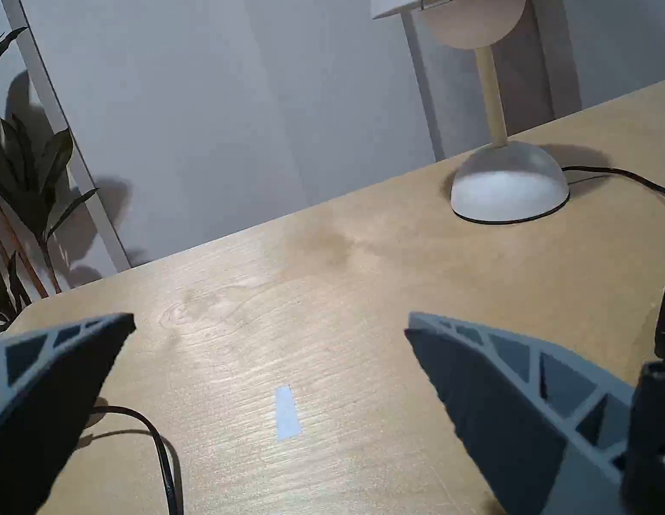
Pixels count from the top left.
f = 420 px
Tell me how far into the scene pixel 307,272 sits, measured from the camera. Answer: 445 millimetres
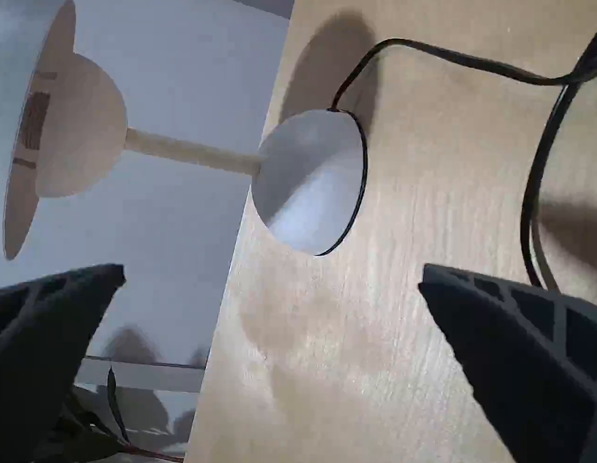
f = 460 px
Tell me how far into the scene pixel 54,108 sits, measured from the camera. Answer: 264 millimetres
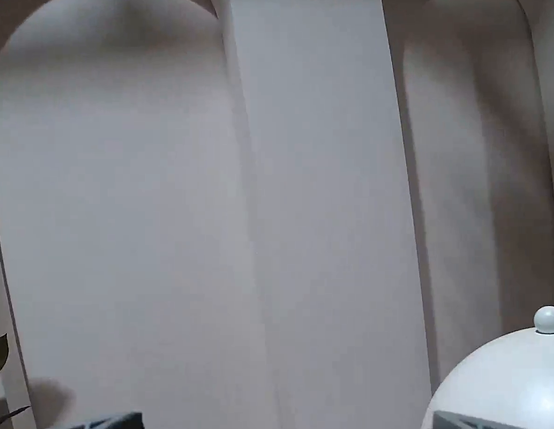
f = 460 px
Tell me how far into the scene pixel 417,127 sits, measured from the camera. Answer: 1888 millimetres
